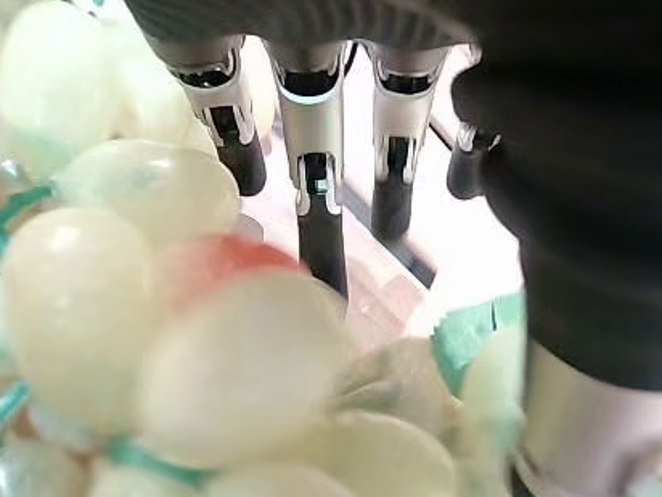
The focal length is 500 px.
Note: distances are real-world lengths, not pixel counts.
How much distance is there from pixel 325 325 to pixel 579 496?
0.185 ft

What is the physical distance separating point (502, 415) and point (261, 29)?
0.287 feet

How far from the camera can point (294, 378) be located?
0.100 m

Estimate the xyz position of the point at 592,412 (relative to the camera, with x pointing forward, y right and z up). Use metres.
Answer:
(0.070, 0.038, -0.024)

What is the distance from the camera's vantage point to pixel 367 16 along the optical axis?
7.9cm

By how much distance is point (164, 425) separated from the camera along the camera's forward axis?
9.7 centimetres

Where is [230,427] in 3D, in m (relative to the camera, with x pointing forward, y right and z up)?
(0.098, -0.020, -0.035)

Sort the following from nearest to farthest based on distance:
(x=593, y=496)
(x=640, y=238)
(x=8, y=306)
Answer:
(x=640, y=238), (x=593, y=496), (x=8, y=306)

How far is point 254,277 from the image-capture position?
111 mm

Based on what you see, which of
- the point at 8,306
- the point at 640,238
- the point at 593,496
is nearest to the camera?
the point at 640,238

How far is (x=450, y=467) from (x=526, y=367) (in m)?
0.036

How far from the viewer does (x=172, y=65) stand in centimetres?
12.3

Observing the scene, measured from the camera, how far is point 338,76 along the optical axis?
12.6cm

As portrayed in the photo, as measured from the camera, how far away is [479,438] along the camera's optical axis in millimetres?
105

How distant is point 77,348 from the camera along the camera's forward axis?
107 mm

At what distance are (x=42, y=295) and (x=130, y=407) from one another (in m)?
0.033

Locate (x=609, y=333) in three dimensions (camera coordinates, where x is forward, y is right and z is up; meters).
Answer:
(0.061, 0.035, -0.011)

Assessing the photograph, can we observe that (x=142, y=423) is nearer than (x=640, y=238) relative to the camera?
No

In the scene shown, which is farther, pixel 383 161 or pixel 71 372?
pixel 383 161

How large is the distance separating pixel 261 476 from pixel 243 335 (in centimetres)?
2.7

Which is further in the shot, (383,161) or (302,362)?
(383,161)

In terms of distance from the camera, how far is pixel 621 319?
5.9cm

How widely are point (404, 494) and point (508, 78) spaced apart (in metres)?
0.077
